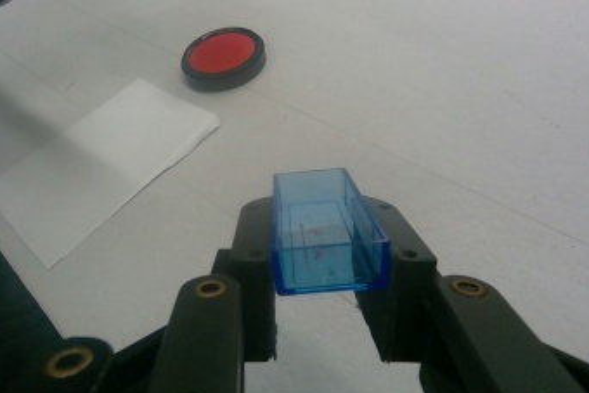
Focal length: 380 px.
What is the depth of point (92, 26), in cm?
39.0
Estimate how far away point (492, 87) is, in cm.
24.7
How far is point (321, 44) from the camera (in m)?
0.307
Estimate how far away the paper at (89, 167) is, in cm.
26.7
